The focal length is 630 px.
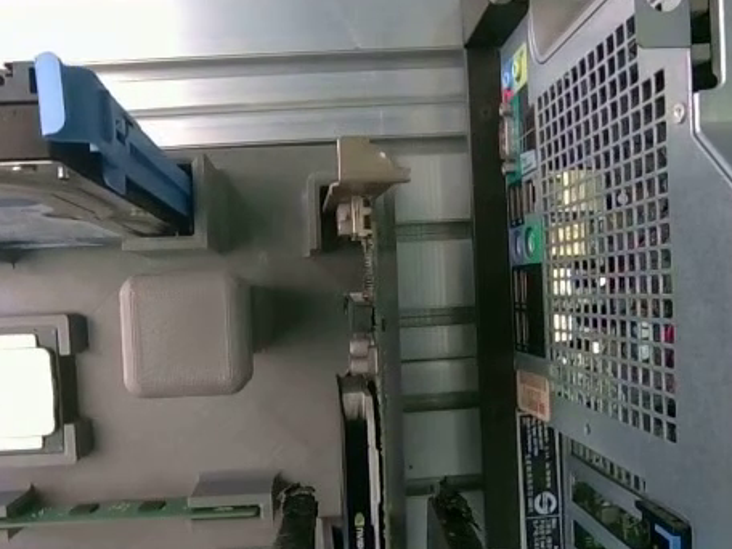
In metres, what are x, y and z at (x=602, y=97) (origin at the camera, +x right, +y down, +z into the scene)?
(0.069, -0.052, 0.191)

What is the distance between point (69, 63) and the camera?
0.946 ft

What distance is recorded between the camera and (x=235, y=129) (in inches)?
11.48

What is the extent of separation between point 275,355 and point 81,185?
0.484ft

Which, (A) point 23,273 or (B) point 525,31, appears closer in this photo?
(B) point 525,31

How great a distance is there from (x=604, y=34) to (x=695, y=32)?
43mm

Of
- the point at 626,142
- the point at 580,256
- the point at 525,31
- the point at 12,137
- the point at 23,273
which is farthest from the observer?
the point at 23,273

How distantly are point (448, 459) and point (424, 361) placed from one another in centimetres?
4.8

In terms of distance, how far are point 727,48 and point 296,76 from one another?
19.0 centimetres

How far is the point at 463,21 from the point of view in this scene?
0.946 feet

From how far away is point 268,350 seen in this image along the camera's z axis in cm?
28.6

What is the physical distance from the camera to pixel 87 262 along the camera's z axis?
27.7cm

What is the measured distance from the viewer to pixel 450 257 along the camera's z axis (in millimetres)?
296

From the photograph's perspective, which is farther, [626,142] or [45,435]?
[45,435]

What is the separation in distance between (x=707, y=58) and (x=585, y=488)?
6.58 inches

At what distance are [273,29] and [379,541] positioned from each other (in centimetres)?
22.4

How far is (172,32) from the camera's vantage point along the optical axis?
0.292 meters

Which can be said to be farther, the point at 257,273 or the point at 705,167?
the point at 257,273

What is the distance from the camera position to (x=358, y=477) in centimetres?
20.8

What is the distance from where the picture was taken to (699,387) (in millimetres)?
143

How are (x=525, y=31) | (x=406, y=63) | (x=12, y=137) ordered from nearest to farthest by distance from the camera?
1. (x=12, y=137)
2. (x=525, y=31)
3. (x=406, y=63)

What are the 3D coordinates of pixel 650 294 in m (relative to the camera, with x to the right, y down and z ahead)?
(0.073, 0.005, 0.164)

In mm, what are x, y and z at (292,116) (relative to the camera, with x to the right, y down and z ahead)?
(-33, -72, 293)
